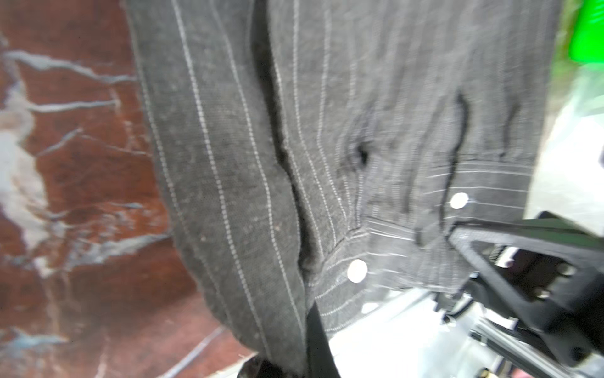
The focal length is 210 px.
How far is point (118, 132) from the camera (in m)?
0.070
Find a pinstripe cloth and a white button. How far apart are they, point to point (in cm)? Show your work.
Pinstripe cloth: at (303, 84), depth ≈ 6.9 cm
White button: at (357, 268), depth ≈ 13.4 cm
Offset in the image plane ≈ 8.6 cm
Depth offset = 13.4 - 6.9 = 6.5 cm
Straight-line distance = sqrt(offset in the image plane^2 + depth offset^2) = sqrt(8.6^2 + 6.5^2) = 10.8 cm
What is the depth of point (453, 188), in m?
0.150
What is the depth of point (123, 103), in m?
0.069
